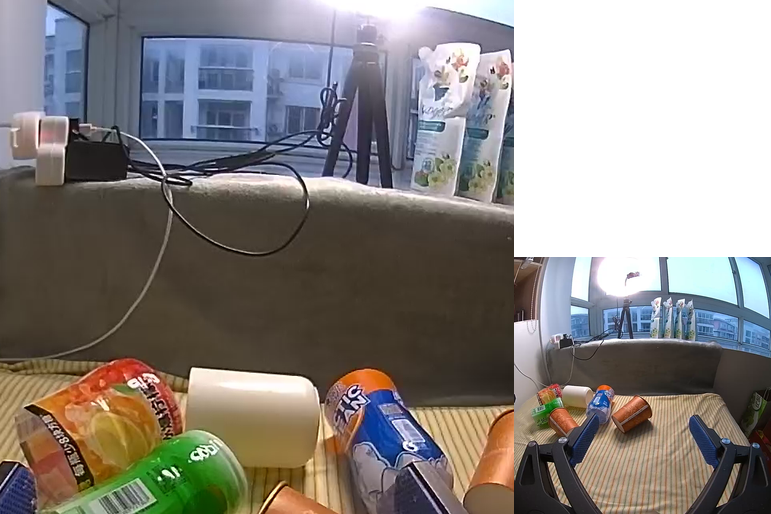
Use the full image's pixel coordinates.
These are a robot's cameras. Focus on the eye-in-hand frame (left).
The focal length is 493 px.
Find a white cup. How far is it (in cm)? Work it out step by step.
Position in the image: (253, 412)
Opposite edges: (183, 414), (319, 425)
Size in the image = √((319 - 183)² + (425 - 414)²) = 136 px
Real size ≈ 9.7 cm
Depth = focal length × real size / size in the image = 493 × 9.7 / 136 = 35.2 cm
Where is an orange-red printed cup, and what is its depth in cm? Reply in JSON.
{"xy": [97, 424], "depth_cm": 29.6}
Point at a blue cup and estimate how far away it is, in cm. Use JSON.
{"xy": [380, 439], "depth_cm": 31.1}
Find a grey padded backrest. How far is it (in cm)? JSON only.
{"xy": [305, 272], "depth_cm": 47.0}
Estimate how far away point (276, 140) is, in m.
1.177
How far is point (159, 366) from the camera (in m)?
0.510
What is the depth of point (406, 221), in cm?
44.8
